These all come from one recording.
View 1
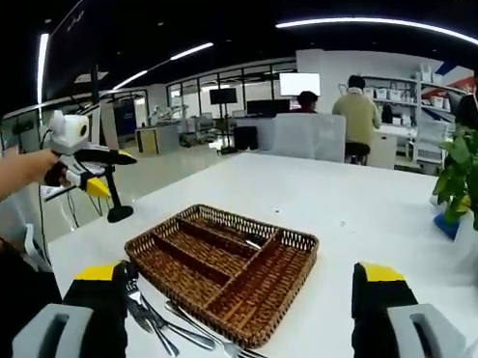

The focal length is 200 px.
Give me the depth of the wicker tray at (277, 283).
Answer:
0.34 m
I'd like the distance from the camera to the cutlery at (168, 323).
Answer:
0.26 m
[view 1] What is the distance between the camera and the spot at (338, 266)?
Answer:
0.36 m
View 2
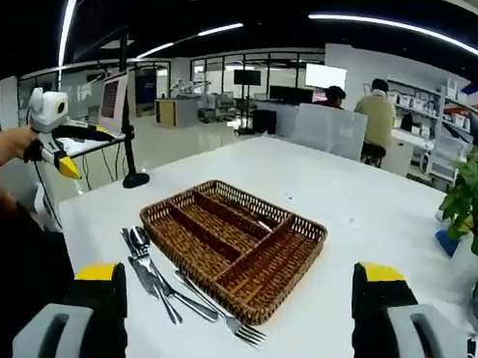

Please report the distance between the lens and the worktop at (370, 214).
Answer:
0.53 m
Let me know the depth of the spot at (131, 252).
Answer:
0.37 m
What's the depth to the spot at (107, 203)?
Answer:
0.53 m
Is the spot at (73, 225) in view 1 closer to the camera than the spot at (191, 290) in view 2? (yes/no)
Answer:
no
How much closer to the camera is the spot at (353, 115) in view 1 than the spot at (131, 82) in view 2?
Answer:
3.15 m
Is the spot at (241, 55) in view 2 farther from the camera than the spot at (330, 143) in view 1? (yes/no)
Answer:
yes
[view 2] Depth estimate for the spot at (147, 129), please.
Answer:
5.16 m
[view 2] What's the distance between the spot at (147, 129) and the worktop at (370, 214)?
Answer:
5.67 m
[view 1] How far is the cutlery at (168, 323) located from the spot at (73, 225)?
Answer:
2.74 m
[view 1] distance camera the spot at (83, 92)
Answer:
4.37 m
